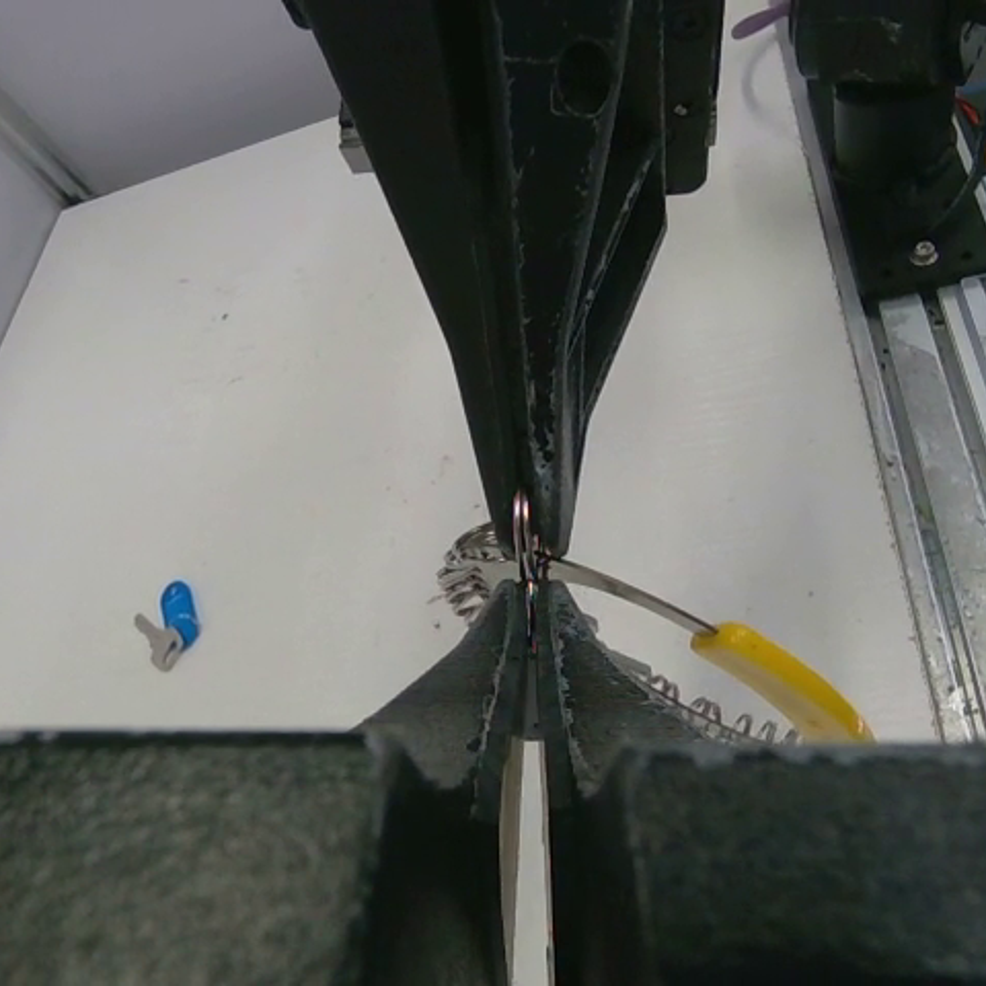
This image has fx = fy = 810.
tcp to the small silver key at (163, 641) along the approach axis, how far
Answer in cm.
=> Close to 16.1 cm.
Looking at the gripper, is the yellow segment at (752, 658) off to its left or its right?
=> Right, no doubt.
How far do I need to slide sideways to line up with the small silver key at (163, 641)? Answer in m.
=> Something like 0.229 m left.
